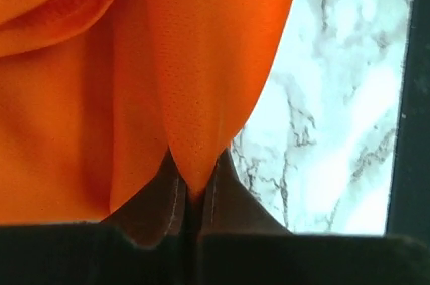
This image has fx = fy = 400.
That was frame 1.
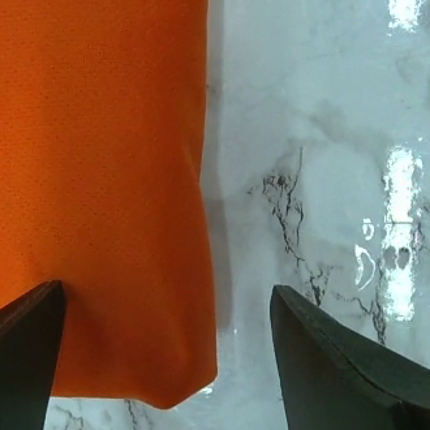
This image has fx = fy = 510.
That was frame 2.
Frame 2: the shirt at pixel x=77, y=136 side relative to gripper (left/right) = left
